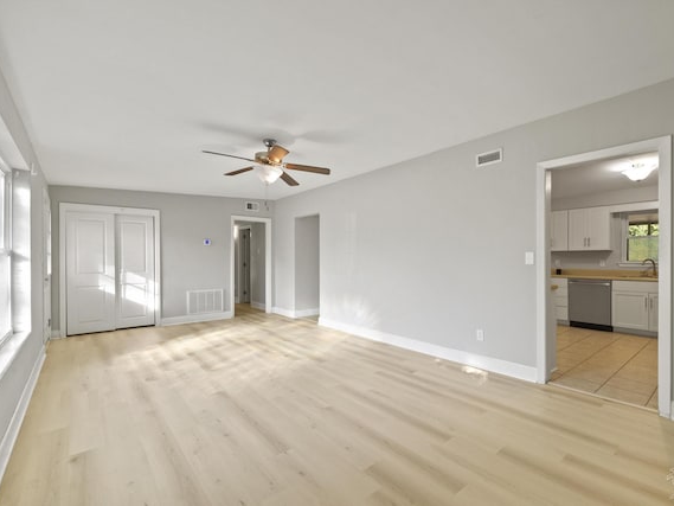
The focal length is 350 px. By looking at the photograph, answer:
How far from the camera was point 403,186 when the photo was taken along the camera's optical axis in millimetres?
4827

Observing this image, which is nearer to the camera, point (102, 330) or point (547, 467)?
point (547, 467)

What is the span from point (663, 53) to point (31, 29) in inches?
152

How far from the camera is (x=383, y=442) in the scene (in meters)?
2.40

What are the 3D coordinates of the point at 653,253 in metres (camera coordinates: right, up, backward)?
(5.49, 0.00, -5.87)

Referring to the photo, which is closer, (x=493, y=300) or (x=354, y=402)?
(x=354, y=402)

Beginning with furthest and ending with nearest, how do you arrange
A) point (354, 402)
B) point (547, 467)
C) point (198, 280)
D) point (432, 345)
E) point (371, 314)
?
point (198, 280) > point (371, 314) > point (432, 345) > point (354, 402) > point (547, 467)

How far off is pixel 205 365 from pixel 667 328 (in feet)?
14.6

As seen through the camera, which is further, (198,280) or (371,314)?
(198,280)

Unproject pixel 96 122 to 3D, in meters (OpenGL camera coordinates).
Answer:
(-2.24, 1.22, -3.45)

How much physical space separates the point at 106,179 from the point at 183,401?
13.9ft

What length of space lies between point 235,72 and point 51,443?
2.86 metres

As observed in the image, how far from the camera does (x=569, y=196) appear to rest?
668cm

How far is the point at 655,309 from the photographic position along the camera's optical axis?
17.0ft

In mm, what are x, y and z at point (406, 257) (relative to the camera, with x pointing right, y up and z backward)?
(960, -65, -4778)

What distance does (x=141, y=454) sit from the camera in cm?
237

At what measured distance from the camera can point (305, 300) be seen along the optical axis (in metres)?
7.49

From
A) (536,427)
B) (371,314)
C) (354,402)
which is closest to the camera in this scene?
(536,427)

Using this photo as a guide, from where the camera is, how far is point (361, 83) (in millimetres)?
2648

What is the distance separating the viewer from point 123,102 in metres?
3.01

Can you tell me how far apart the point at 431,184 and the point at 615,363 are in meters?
3.00

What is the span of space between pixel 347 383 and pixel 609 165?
439cm

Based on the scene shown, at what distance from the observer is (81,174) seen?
5.47 m
